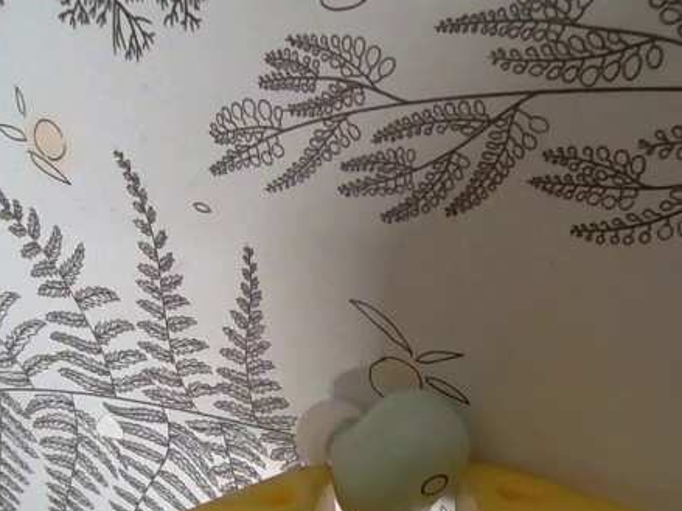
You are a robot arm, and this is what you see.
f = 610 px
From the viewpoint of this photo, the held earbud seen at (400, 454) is 85 millimeters away.
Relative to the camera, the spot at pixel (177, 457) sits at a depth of 121 millimeters.
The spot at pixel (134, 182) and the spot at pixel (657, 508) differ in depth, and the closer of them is the spot at pixel (657, 508).
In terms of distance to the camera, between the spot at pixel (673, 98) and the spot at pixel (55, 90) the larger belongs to the spot at pixel (55, 90).
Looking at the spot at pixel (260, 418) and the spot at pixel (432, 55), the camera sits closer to the spot at pixel (432, 55).
